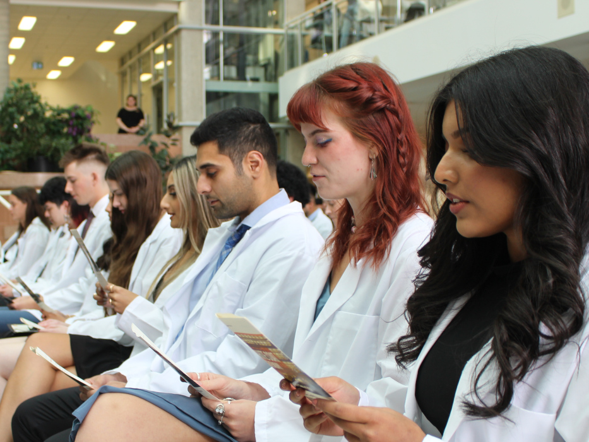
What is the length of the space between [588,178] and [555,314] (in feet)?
0.88

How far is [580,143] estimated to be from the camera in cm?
108

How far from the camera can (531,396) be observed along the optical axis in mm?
1075

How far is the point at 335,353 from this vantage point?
174 cm

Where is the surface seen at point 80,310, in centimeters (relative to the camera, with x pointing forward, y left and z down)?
(376, 139, 59)

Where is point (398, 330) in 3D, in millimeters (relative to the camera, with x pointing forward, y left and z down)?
(1590, -288, 305)

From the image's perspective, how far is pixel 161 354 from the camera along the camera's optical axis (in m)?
1.44

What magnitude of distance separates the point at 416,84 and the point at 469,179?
25.5 ft

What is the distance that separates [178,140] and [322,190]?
33.3 feet

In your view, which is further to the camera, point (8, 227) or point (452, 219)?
point (8, 227)

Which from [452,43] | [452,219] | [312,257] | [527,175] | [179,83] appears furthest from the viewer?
[179,83]

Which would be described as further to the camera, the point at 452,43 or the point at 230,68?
the point at 230,68

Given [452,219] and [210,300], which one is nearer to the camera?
[452,219]

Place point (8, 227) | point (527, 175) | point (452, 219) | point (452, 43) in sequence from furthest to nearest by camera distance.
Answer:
1. point (8, 227)
2. point (452, 43)
3. point (452, 219)
4. point (527, 175)

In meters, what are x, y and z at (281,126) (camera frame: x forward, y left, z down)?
(13.63, 0.30, -2.24)

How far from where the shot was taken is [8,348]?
10.1 ft

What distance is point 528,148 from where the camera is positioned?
1.08 metres

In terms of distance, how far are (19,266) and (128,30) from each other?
9.81 m

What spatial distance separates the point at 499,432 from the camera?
3.60ft

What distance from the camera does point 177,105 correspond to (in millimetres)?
13349

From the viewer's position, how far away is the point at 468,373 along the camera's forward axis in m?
1.16

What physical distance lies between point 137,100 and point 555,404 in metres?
16.0

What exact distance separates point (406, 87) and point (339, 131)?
291 inches
